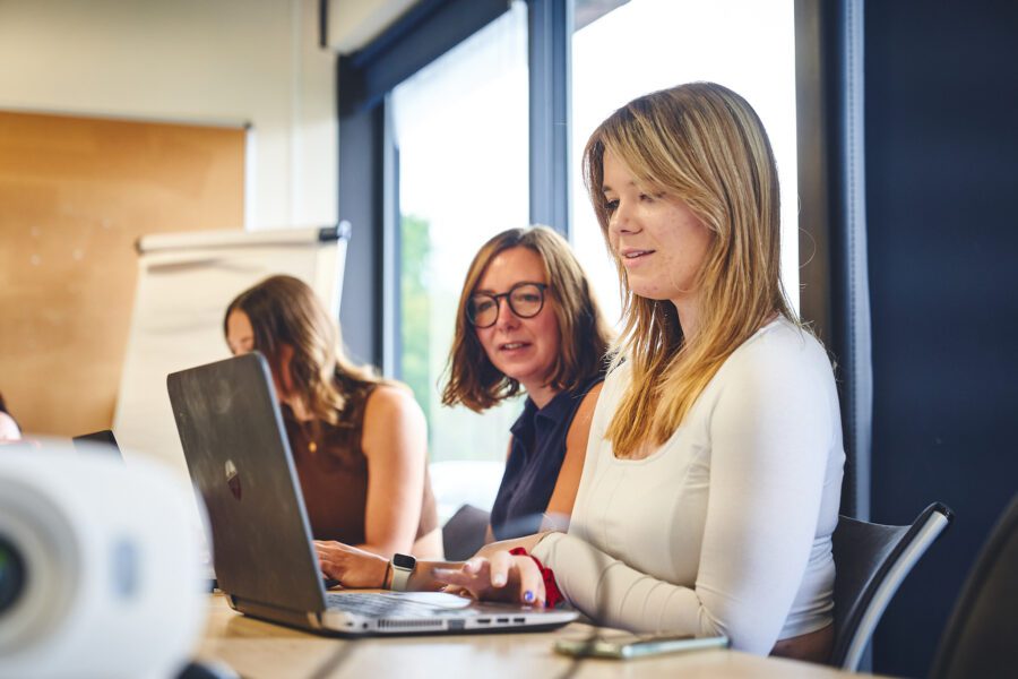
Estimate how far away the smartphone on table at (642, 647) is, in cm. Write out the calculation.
Edges: (554, 647), (729, 647)
Actual size ~ 16.3 cm
Size in pixels = 729 - 554 = 175 px
Focal length ~ 1010 px
Depth = focal length * actual size / size in pixels = 1010 * 16.3 / 175 = 94.1 cm
